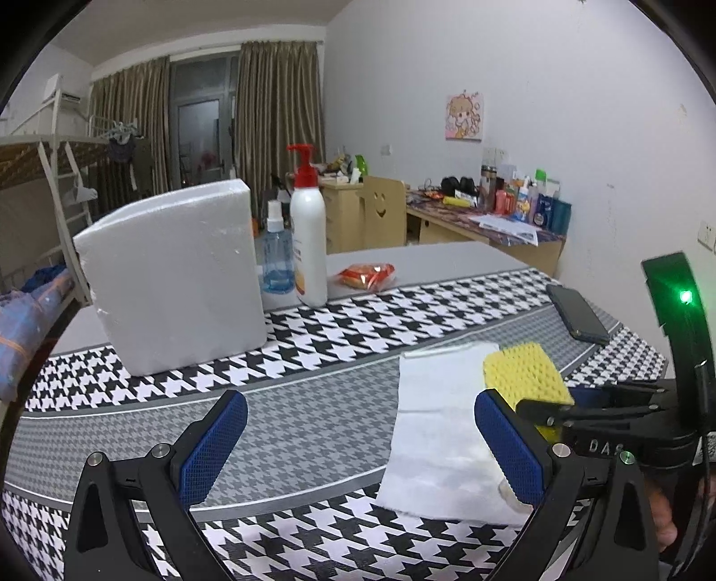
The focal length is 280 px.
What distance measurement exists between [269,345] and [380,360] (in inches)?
4.61

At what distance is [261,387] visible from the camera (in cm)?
22.9

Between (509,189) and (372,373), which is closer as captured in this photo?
(372,373)

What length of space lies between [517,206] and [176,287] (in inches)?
49.50

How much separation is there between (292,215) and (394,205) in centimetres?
86.8

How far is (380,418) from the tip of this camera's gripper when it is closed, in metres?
0.09

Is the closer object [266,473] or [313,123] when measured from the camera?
[266,473]

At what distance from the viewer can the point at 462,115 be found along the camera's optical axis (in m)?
1.21

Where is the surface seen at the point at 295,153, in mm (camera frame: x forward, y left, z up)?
(3163, 864, 2099)

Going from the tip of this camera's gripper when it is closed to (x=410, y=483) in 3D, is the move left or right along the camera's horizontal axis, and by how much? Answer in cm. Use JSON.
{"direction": "right", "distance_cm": 3.4}

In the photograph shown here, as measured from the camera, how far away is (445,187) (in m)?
1.25

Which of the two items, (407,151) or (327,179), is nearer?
(407,151)

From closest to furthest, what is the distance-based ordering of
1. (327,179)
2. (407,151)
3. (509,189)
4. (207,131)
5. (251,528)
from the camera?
(251,528)
(509,189)
(407,151)
(327,179)
(207,131)

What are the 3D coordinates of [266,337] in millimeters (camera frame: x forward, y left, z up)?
(275, 98, -27)

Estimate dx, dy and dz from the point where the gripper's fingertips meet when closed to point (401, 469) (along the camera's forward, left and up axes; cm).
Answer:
(3.6, -2.9, -7.5)

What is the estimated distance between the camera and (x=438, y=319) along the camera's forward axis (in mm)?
331

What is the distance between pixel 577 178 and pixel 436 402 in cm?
118.6

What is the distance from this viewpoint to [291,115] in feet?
9.43

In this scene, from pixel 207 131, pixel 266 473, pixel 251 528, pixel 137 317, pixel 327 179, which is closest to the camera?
pixel 251 528

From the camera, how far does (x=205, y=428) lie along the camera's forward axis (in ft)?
0.25

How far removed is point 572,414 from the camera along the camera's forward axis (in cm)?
11.9

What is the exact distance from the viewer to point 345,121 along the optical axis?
254.9 centimetres

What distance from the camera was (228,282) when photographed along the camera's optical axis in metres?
0.22

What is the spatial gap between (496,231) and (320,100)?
11.509ft

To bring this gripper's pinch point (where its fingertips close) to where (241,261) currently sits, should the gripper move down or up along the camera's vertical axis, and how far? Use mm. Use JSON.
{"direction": "up", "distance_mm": 78}

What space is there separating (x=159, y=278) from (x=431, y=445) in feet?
0.84

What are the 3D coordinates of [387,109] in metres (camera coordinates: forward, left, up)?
(1.822, -0.227, 1.664)
